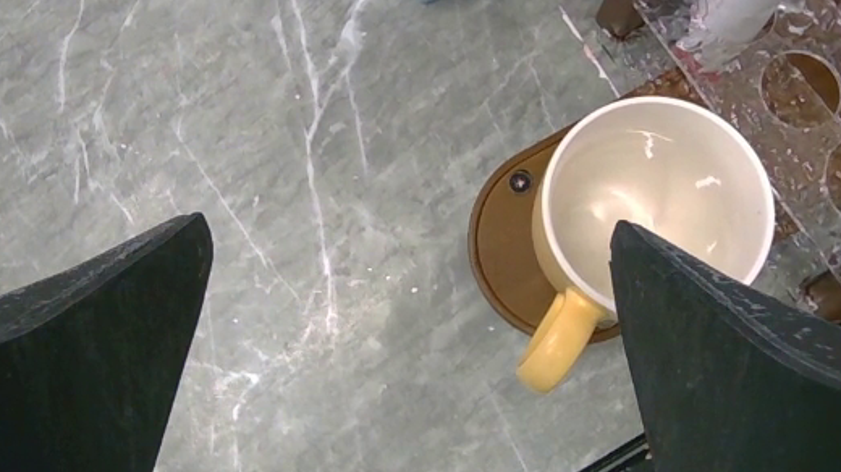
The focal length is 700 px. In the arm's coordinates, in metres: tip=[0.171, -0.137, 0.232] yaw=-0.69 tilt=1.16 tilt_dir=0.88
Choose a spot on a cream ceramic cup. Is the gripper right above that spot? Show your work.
Cream ceramic cup: pixel (654, 165)
Going straight down, the gripper lands at: (427, 302)
Gap right in the picture ~ 0.100 m
Gap up in the picture ~ 0.054 m
Picture right, in the arm's axes = (cos(yaw), sin(yaw)) = (cos(-0.69), sin(-0.69)) = (0.771, -0.637)
Picture up, in the arm's axes = (-sin(yaw), cos(yaw)) = (0.637, 0.771)
Move = gap right * picture right + gap up * picture up = 0.100 * (0.771, -0.637) + 0.054 * (0.637, 0.771) = (0.111, -0.022) m
Goal = tip + move = (0.171, -0.137) + (0.111, -0.022) = (0.282, -0.159) m
Distance to move = sqrt(0.111**2 + (-0.022)**2) = 0.113 m
Lined up (within 0.02 m)? 0.113 >= 0.02, so no
